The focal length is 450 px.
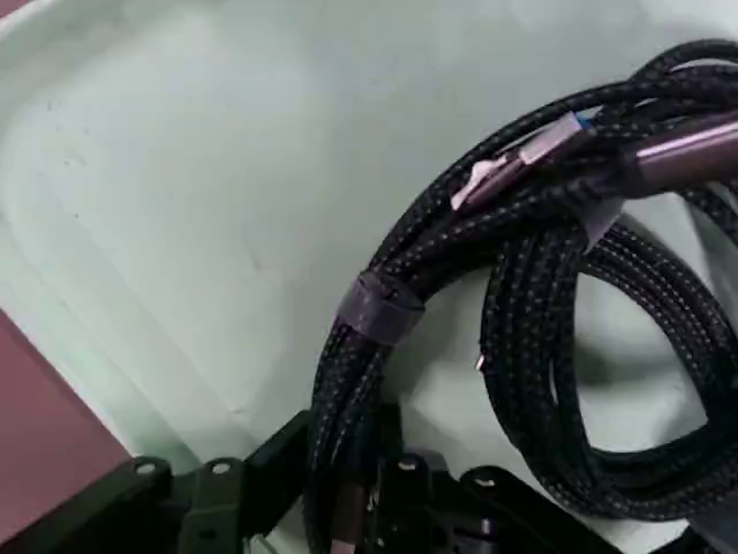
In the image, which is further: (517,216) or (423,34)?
(423,34)

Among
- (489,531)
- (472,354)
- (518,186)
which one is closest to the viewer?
(489,531)

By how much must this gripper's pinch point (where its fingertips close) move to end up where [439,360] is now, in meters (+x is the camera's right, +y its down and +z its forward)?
(0.032, -0.024, 0.001)

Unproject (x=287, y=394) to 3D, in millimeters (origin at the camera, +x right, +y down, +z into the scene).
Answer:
(-29, 38, 154)

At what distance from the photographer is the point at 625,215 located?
15.0 centimetres

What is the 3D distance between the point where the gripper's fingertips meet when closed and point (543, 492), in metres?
0.073

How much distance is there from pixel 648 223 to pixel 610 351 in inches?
1.84

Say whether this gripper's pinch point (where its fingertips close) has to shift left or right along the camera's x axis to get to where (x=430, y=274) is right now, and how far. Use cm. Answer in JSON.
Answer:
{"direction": "right", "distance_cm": 2.5}

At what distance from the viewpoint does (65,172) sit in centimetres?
13.1

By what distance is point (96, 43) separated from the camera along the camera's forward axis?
0.124m

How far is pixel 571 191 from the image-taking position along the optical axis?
0.108 meters

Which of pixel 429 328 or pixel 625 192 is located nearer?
pixel 625 192

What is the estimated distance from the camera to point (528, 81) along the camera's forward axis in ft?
0.472

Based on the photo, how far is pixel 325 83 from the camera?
0.136 metres

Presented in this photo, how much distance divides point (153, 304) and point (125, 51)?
0.244 feet

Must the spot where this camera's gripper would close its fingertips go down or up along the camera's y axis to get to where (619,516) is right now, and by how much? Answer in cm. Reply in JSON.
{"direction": "down", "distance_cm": 2.1}

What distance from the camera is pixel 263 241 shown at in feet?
0.468

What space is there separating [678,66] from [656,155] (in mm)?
57

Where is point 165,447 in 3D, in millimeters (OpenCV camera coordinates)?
(-68, 55, 148)

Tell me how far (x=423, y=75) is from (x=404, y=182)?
0.033 m

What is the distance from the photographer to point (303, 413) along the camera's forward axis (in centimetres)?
14.3

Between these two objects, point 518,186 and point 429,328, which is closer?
point 518,186

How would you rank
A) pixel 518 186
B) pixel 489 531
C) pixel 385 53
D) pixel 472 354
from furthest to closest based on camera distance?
pixel 472 354 > pixel 385 53 > pixel 518 186 > pixel 489 531

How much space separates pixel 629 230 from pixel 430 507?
4.16 inches

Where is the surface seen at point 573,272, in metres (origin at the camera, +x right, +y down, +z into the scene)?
(0.053, -0.003, 0.116)

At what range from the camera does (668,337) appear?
0.150 meters

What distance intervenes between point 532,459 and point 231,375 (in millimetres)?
99
